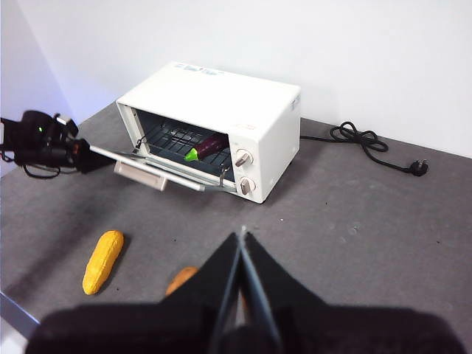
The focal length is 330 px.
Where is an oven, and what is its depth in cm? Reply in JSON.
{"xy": [251, 96], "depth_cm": 69.8}
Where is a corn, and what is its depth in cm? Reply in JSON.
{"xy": [102, 259], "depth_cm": 63.6}
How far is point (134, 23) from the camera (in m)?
1.027
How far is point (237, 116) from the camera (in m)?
0.648
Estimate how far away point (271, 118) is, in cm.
64.0
